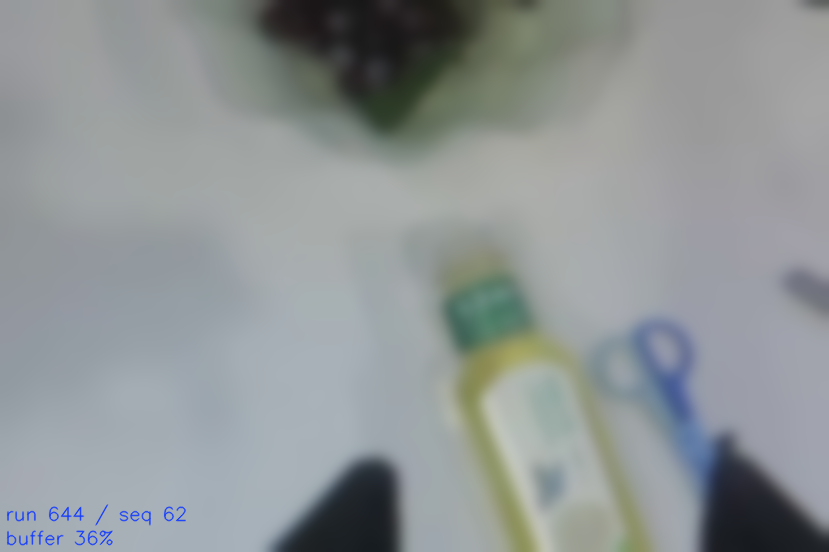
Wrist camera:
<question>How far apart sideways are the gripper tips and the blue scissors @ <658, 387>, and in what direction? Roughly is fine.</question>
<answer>2 inches to the right.</answer>
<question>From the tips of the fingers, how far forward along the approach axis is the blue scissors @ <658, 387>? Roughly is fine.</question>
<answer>13 inches.</answer>
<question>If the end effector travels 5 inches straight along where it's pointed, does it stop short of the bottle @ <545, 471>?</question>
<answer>Yes.</answer>
